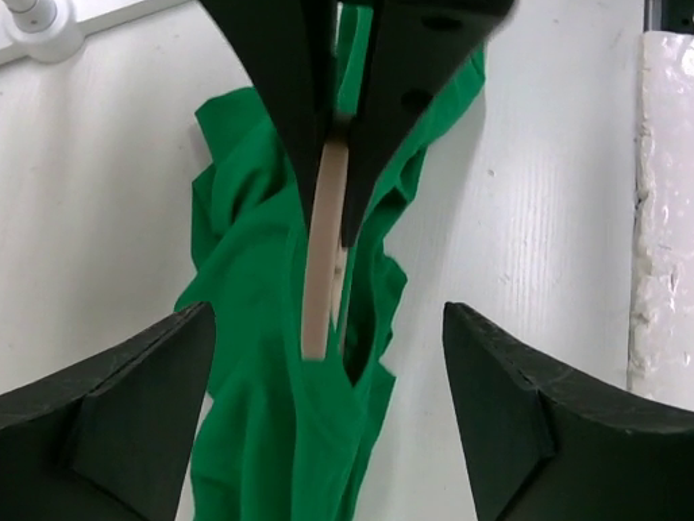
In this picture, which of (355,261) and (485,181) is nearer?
(355,261)

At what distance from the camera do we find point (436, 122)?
0.411 m

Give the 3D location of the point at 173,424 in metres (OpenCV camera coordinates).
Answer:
(-0.038, 0.036, 0.114)

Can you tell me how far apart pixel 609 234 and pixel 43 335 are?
0.448m

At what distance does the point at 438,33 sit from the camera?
9.1 cm

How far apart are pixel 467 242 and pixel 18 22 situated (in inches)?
15.67

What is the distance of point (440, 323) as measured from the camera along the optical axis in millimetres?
402

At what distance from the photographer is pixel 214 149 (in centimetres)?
40.7

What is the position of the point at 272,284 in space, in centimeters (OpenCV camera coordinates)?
(-5.4, 1.7, 38.1)

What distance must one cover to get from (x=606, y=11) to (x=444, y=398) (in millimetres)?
354

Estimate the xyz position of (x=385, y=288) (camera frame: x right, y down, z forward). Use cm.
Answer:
(2.8, 2.0, 38.8)

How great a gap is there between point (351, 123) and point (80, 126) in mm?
388

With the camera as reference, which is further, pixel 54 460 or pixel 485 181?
pixel 485 181

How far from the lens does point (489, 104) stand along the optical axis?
0.434 metres

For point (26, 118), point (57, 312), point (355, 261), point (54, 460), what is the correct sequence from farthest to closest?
point (26, 118), point (57, 312), point (355, 261), point (54, 460)

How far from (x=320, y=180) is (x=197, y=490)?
0.293 m

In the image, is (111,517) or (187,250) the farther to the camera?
(187,250)

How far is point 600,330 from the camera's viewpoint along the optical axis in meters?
0.399

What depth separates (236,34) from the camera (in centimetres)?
10.1

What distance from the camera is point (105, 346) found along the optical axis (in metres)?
0.404

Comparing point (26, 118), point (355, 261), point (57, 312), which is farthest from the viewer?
point (26, 118)

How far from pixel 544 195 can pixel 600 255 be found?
63 mm

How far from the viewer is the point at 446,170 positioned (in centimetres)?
42.4
